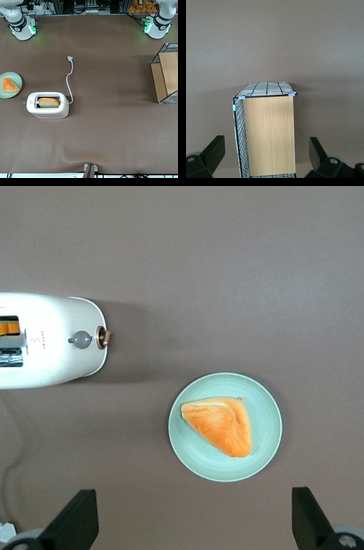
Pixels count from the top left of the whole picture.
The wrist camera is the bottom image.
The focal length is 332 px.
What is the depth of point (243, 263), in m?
0.564
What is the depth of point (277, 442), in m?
0.589
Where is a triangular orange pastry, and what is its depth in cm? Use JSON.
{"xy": [219, 425], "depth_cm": 55.6}
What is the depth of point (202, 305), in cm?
57.6
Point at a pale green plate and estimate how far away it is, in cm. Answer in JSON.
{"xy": [266, 423], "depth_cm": 59.0}
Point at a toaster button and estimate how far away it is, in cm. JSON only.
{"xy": [80, 340], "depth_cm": 44.5}
